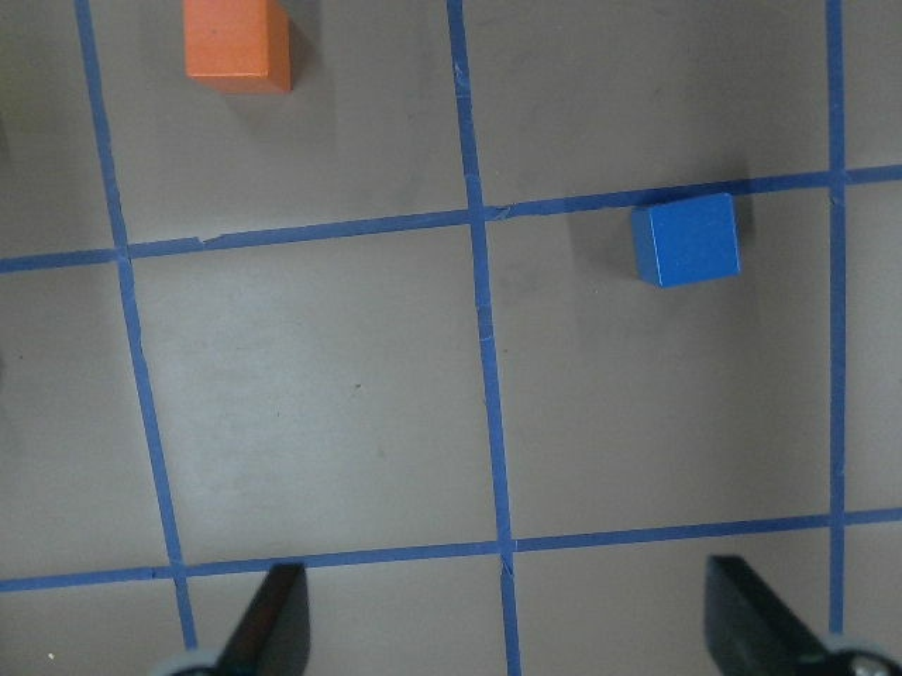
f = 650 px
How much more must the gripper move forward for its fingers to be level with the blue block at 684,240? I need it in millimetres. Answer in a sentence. Measured along the approach axis, the fingertips are short of the blue block at 684,240 by 236mm.
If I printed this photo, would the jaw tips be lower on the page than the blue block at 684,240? Yes.
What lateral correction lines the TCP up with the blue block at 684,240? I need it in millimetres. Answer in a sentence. The lateral offset of the blue block at 684,240 from the gripper fingertips is 124mm right.
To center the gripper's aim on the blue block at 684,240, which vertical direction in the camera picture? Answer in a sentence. Judging by the wrist camera, the tool tip reaches alignment with the blue block at 684,240 by moving up.
